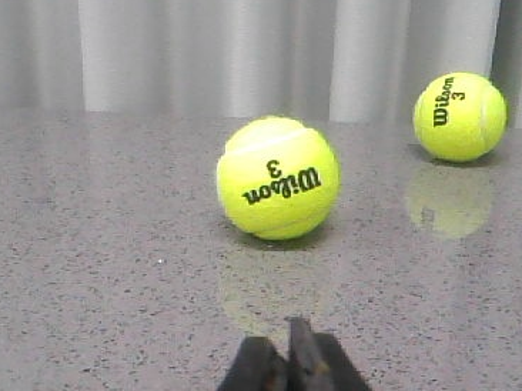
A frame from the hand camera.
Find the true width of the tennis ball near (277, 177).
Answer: 62mm
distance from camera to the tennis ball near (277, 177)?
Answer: 339mm
